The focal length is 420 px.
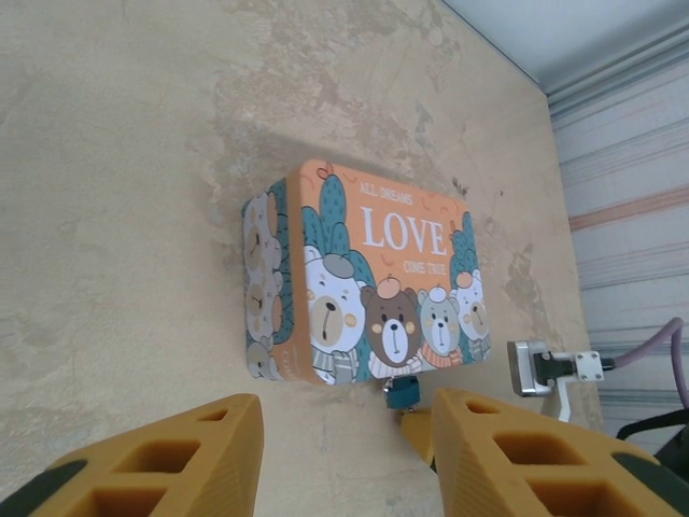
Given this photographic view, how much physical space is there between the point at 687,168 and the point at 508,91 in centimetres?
30.1

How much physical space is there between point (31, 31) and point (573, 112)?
0.84 m

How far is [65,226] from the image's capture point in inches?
8.62

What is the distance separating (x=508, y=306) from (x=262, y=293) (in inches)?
13.87

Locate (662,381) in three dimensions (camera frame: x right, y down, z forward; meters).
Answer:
(0.485, 0.189, 0.624)

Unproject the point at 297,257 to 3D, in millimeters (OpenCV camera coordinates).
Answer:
(-23, 1, 231)

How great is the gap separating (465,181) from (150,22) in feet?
1.19

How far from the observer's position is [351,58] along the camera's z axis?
1.343ft

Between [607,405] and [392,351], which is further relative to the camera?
[607,405]

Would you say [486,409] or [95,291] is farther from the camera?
[95,291]

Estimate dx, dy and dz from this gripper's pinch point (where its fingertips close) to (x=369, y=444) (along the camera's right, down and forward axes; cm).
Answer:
(2.2, 11.0, 22.6)

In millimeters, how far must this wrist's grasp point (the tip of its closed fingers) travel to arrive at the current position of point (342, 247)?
157

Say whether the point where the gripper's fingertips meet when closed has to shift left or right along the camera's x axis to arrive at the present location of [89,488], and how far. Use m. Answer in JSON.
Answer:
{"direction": "left", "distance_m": 0.036}

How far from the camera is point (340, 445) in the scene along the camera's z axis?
302 mm

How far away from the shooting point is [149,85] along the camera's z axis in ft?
0.87

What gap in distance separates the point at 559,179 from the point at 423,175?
1.283ft

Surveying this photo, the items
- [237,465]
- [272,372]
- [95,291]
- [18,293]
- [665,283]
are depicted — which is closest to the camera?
[237,465]

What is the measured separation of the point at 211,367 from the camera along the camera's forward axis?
0.832ft

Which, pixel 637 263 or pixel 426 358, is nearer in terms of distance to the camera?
pixel 426 358

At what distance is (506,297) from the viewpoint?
50.4 centimetres

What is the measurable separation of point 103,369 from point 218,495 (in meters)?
0.18

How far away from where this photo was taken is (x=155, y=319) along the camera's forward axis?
0.24 m

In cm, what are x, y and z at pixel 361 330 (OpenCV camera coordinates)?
(1.2, 4.2, 24.0)

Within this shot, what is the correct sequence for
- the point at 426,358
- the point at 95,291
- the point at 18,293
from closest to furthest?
the point at 18,293, the point at 95,291, the point at 426,358

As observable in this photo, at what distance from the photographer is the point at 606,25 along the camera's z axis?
2.363ft

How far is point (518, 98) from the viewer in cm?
66.7

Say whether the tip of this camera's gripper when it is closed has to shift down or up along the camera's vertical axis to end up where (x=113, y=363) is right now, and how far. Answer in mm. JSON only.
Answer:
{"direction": "down", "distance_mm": 23}
